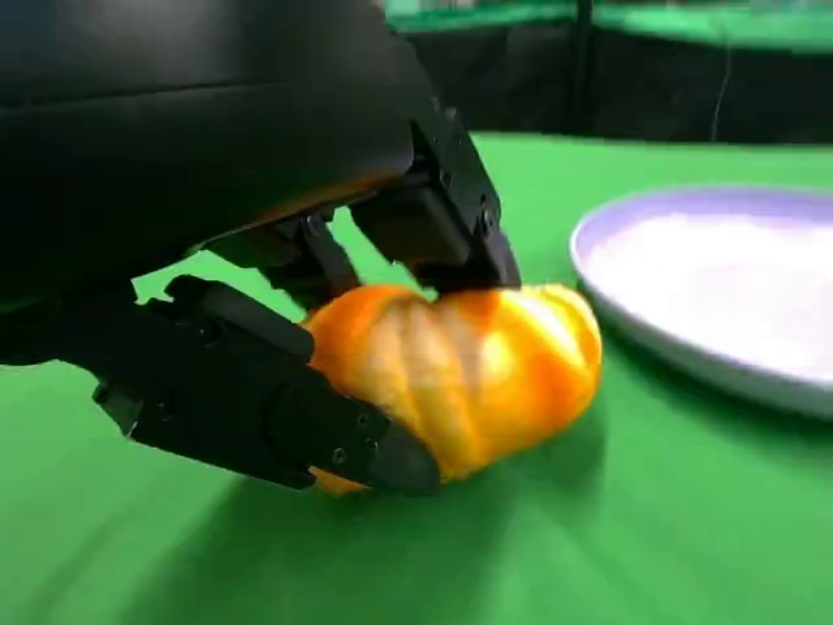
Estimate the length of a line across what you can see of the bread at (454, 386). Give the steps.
True size: about 5.0 cm
Edge pixels: (453, 292), (455, 479)
Apparent size = sqrt((455 - 453)^2 + (479 - 292)^2) = 187 px
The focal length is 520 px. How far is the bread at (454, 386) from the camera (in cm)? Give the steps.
Distance from the camera = focal length * true size / apparent size = 520 * 5.0 / 187 = 13.9 cm
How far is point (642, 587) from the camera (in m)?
0.125
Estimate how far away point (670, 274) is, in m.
0.262
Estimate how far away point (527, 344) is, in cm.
13.2
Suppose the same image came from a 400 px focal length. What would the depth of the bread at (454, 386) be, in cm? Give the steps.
Distance from the camera = focal length * true size / apparent size = 400 * 5.0 / 187 = 10.7 cm
